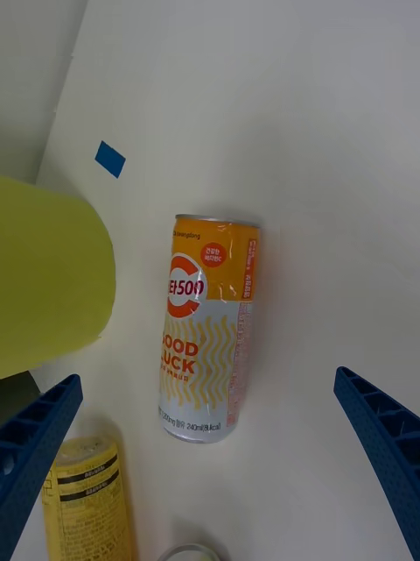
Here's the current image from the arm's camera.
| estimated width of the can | 5.2 cm. |
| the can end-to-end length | 12.7 cm. |
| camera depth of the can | 19.0 cm. |
